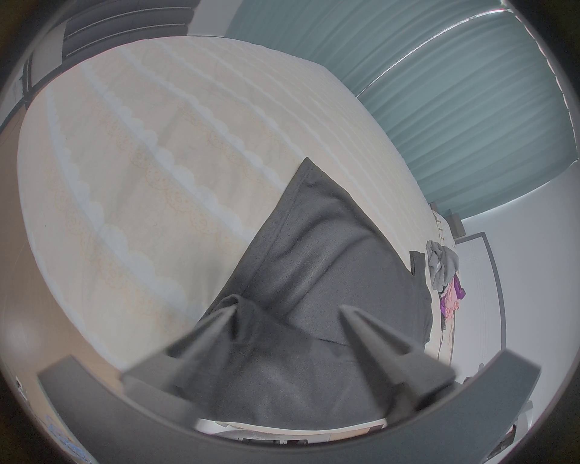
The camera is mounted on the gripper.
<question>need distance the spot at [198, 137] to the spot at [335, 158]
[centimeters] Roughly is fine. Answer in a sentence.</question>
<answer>The distance from the spot at [198, 137] to the spot at [335, 158] is 24 centimeters.</answer>
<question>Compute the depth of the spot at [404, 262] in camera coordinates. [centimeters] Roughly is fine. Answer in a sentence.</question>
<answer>The spot at [404, 262] appears at a camera distance of 34 centimeters.</answer>
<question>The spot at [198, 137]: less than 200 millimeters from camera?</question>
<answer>Yes</answer>
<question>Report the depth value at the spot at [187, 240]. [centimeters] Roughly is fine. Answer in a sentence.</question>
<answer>The z-distance from the camera to the spot at [187, 240] is 11 centimeters.</answer>
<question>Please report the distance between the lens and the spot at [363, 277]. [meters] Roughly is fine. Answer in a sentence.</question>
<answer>The range from the camera to the spot at [363, 277] is 0.21 meters.</answer>
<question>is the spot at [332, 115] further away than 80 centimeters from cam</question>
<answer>No</answer>
